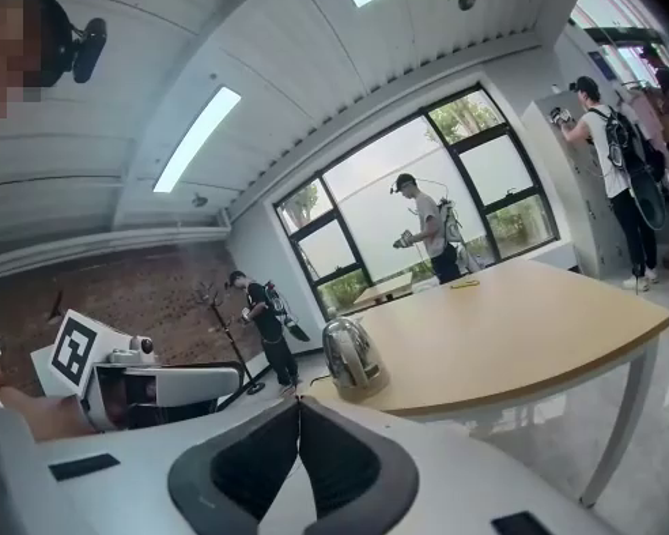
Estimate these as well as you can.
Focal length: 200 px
[request] depth from camera for point (284, 210)
a. 3.20 metres
b. 1.49 metres
c. 0.70 metres
d. 6.88 metres
[reply] a.
[request] Is point (313, 278) in excess of 7 metres from the lens?
a. No
b. Yes
[reply] a.
[request] Is it the case that point (259, 387) is closer to the camera than point (210, 390)?
a. Yes
b. No
[reply] b.
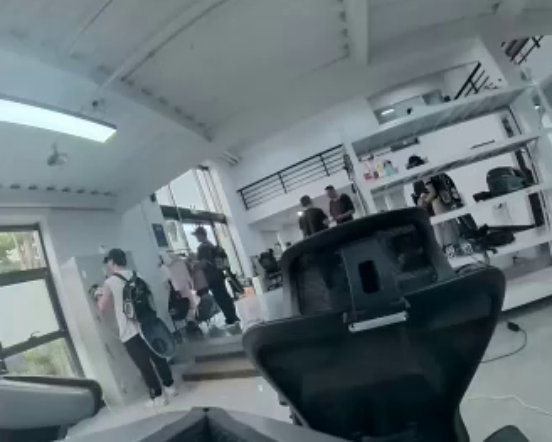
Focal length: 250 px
[request] depth from camera for point (291, 150)
a. 5.20 metres
b. 10.71 metres
c. 15.37 metres
d. 7.46 metres
[reply] d.
[request] Is point (312, 160) in excess of 4 metres from the lens?
a. Yes
b. No
[reply] a.
[request] Is it the case that point (169, 175) is closer to the camera than point (37, 184)?
a. No
b. Yes
[reply] a.
